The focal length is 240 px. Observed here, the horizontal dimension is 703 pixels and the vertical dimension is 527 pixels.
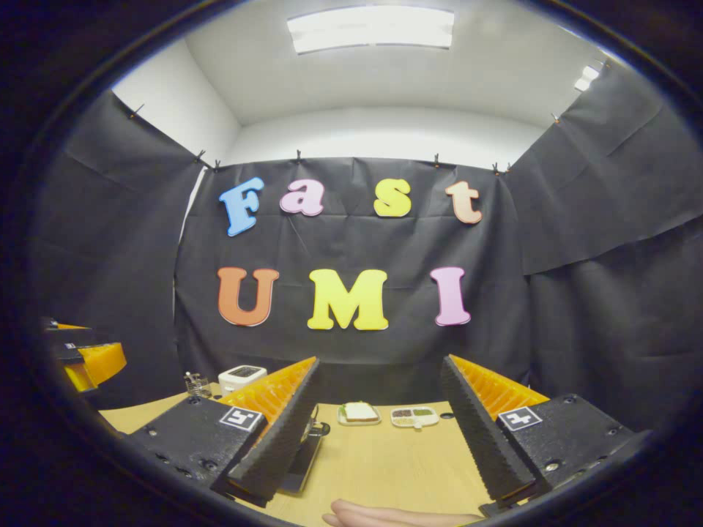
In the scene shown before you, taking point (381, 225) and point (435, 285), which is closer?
point (435, 285)

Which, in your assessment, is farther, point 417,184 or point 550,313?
point 417,184

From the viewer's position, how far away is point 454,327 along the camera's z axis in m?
0.96

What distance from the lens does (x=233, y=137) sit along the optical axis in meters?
2.05

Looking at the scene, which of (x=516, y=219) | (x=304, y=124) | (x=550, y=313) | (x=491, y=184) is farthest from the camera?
(x=304, y=124)

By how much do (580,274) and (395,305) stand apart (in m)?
0.84

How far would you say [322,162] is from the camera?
1.32 m

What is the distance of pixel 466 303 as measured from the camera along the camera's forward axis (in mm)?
984

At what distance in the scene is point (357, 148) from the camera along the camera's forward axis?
1.79 metres

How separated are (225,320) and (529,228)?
1.60 m

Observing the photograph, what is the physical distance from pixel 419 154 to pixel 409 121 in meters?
0.89

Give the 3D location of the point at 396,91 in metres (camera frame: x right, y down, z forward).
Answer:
(0.400, -2.127, 1.859)

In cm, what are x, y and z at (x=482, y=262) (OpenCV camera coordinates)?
(65.0, -1.0, 105.0)

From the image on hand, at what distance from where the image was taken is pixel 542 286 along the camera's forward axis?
32.37 inches

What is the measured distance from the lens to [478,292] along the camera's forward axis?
1007 mm

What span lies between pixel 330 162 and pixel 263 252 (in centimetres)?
74.1

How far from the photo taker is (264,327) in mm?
976
